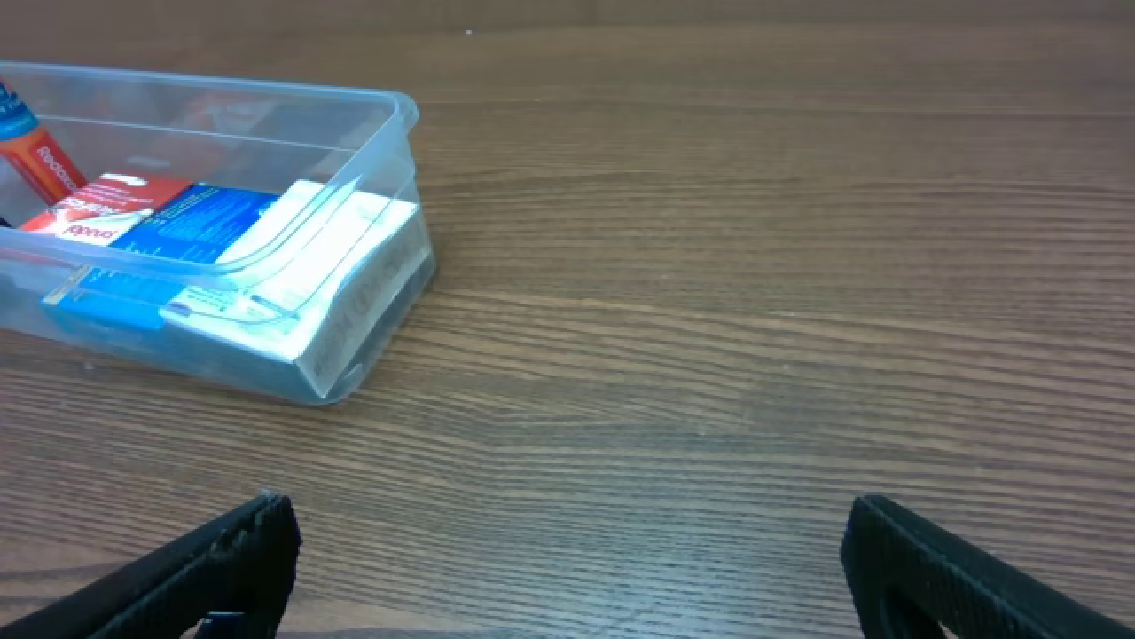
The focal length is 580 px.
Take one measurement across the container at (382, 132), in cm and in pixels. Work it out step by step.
Real span ≈ 15.4 cm
Opposite edges: (201, 378), (223, 78)
Span in pixels = √((223 - 201)² + (378 - 78)²) = 301 px
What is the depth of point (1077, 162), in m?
0.344
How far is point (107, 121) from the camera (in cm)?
34.8
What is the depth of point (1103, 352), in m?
0.252
